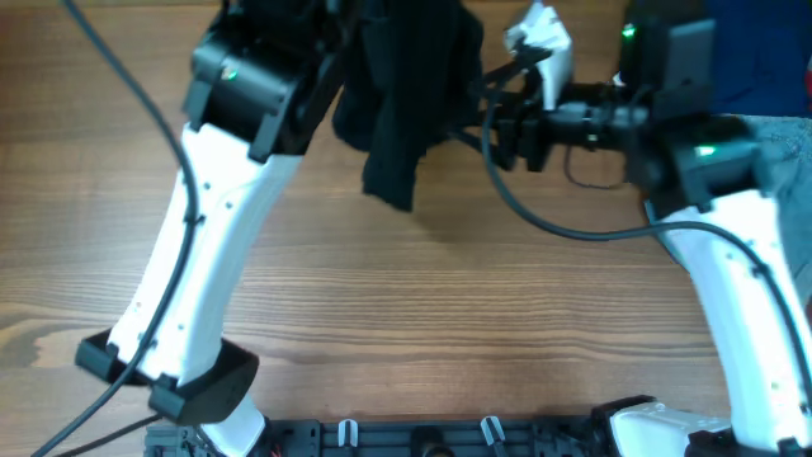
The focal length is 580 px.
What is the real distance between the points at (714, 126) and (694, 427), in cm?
27.6
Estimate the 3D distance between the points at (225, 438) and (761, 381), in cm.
48.8
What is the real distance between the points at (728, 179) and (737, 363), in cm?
13.3
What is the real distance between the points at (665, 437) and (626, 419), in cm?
9.2
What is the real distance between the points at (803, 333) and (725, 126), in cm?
15.7
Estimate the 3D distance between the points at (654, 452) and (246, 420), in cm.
43.1
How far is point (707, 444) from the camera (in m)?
0.44
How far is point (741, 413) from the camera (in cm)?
41.7
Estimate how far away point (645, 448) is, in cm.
61.1
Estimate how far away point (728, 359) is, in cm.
42.7
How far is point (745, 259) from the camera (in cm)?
40.9
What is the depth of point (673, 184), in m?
0.43
